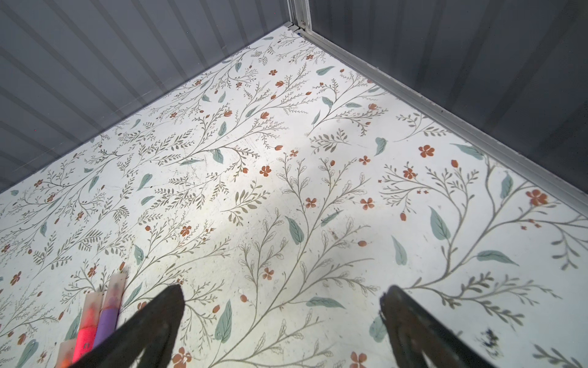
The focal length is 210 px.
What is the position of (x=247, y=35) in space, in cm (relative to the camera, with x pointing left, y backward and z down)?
(8.6, -49.8, -32.7)

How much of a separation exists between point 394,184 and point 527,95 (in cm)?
16.1

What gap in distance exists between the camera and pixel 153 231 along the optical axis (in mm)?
281

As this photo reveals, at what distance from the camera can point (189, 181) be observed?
1.018 feet

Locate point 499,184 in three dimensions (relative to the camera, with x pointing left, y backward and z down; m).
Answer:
(-0.212, -0.201, 0.004)

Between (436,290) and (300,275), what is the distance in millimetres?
118

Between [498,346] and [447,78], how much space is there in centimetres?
28.3

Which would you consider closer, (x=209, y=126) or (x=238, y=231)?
(x=238, y=231)

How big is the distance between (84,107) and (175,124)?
234mm

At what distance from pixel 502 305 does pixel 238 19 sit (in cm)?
59.7

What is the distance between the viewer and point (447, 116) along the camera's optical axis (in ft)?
0.971

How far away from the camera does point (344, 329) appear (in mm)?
178

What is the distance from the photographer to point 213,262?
23.8cm

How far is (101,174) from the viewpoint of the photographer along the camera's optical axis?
37.3cm

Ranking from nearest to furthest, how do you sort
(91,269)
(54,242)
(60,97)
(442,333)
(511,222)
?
(442,333), (511,222), (91,269), (54,242), (60,97)

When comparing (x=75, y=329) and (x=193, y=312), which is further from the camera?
(x=75, y=329)

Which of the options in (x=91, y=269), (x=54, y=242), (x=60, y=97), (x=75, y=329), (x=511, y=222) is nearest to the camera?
(x=511, y=222)

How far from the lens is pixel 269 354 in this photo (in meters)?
0.182

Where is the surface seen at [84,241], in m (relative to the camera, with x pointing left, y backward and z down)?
(0.293, -0.304, 0.085)

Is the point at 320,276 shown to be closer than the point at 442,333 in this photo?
No

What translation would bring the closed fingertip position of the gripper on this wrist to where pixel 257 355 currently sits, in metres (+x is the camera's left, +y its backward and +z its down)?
(0.022, -0.090, 0.097)

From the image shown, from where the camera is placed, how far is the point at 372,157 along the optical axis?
0.824 feet

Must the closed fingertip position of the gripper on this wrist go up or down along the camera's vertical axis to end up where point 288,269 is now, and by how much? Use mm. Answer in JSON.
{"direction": "down", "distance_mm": 37}

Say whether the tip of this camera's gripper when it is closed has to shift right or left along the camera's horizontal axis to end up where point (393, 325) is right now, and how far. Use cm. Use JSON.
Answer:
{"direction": "right", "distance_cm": 4.7}

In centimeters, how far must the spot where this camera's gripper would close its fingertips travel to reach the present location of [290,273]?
12.3

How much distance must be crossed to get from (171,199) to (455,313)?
339 mm

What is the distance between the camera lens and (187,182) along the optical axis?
1.015 feet
